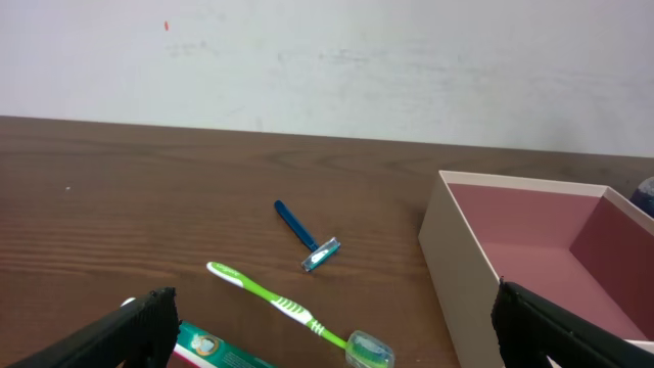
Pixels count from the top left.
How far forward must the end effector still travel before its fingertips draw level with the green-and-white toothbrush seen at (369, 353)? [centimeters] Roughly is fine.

9 centimeters

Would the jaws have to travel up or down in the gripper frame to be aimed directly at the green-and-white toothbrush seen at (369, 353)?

down

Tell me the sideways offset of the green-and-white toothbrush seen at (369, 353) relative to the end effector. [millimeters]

29 millimeters right

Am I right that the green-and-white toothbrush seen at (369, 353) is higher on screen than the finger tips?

no

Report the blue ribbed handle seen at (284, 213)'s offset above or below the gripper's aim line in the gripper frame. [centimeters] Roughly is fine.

13 centimeters down

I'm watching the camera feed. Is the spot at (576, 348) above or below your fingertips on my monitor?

below

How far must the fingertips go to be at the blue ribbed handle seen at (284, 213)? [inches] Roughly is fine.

12 inches

